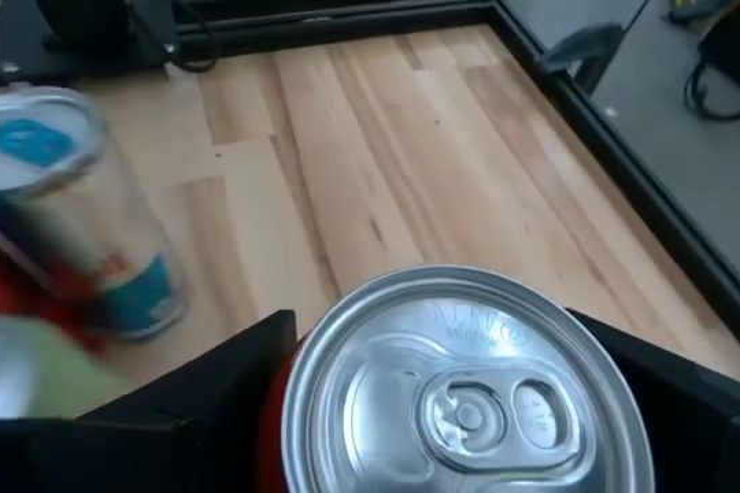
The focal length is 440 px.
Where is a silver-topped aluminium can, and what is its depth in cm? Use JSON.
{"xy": [459, 395], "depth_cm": 7.2}
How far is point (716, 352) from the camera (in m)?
0.291
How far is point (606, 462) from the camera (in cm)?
6.8
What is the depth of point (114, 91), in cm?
34.9
